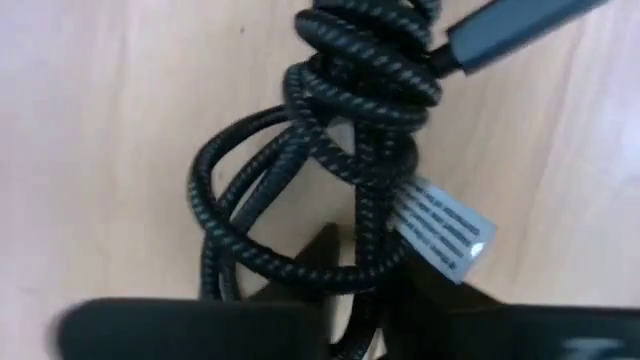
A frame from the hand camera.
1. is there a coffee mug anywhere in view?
no, there isn't one
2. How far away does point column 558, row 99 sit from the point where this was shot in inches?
About 4.5 in
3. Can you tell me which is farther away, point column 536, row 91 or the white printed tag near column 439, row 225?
Point column 536, row 91
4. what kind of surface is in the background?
it's a pale, light wood-looking surface.
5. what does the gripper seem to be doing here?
handling a bundled cable
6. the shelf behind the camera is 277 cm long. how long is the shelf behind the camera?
277 cm
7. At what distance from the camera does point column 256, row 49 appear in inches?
About 4.6 in
